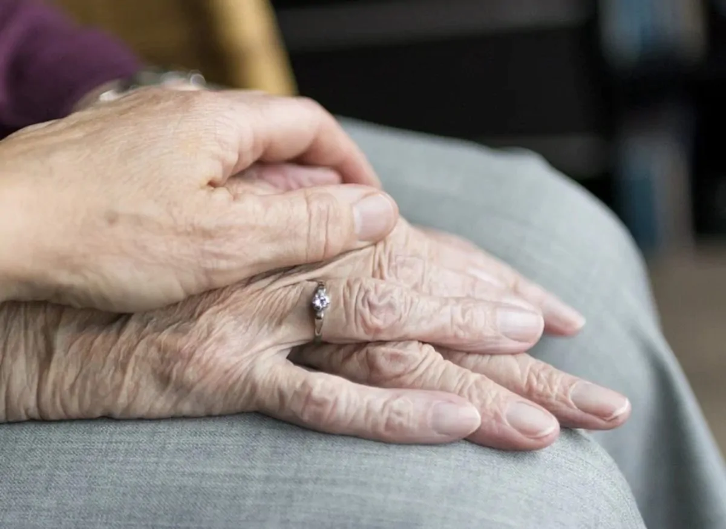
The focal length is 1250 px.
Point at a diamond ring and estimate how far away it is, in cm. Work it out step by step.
Position in the image: (319, 308)
Opposite edges: (317, 342), (320, 281)
Size in the image = sqrt((320 - 317)^2 + (342 - 281)^2) = 61 px
Physical size ≈ 1.9 cm
Distance = focal length * physical size / size in the image = 1250 * 1.9 / 61 = 38.9 cm
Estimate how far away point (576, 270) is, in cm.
46.5
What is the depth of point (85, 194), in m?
0.369
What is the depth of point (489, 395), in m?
0.380
